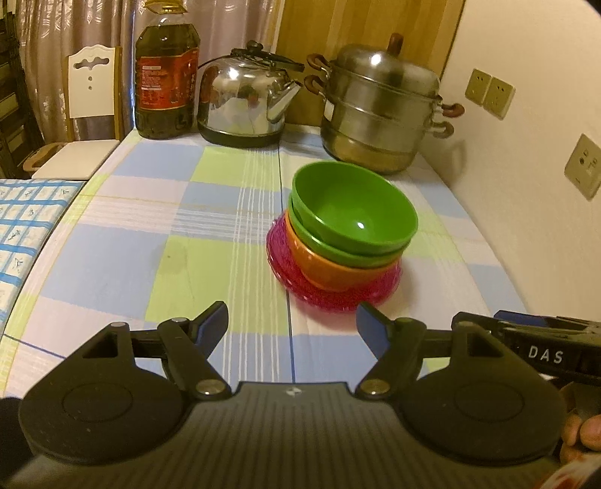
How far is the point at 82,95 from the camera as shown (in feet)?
3.37

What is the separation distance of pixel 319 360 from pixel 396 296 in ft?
0.52

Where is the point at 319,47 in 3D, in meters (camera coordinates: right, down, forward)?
(0.070, -0.511, 0.623)

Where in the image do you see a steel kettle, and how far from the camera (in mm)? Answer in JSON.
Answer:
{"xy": [244, 102], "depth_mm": 556}

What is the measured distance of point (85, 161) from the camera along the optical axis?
3.380 feet

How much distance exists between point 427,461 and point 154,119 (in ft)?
2.30

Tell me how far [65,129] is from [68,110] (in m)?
0.51

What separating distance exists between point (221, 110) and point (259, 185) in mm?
212

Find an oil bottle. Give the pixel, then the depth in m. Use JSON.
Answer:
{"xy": [167, 75], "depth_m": 0.492}

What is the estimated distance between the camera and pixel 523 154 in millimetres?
421

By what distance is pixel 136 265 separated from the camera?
0.34 metres

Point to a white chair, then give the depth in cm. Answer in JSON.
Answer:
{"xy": [90, 109], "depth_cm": 109.8}

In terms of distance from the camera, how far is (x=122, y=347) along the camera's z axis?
2.79 inches

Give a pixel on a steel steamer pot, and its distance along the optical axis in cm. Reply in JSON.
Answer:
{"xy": [379, 113], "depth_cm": 52.2}

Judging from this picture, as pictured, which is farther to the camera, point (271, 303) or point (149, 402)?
point (271, 303)

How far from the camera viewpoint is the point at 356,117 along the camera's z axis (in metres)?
0.55

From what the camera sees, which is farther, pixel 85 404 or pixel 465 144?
pixel 465 144

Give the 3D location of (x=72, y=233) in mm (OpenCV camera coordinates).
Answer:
(-353, -7, 346)

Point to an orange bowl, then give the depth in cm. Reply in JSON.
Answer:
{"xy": [319, 263], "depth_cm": 28.8}

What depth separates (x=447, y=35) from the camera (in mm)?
576

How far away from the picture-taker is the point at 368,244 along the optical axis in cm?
26.1

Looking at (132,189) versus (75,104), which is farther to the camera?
(75,104)

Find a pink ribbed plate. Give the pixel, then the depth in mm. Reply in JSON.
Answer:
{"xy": [293, 278], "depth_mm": 323}
